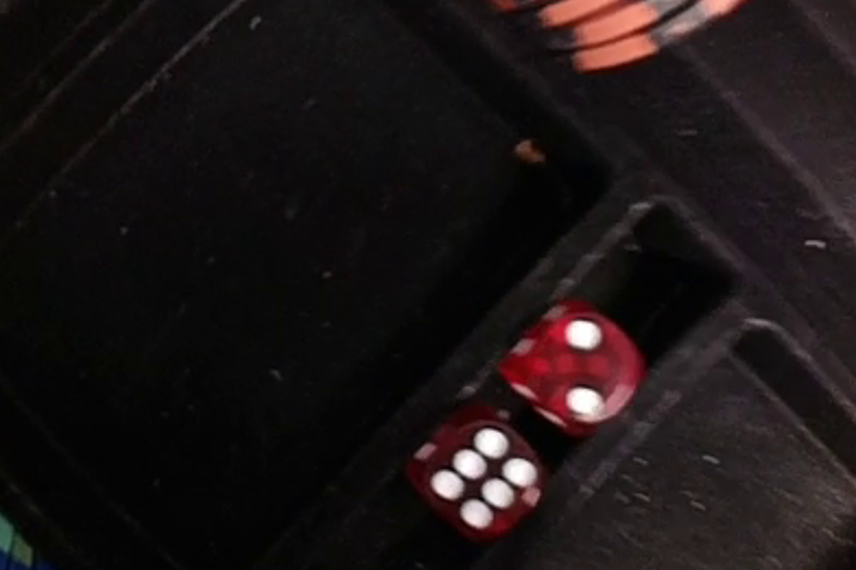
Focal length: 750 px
To pick up the red die near (575,363), how wide is it across?
0.7 in

Along the viewing direction, how far away is the red die near (575,363)?
4.2 in

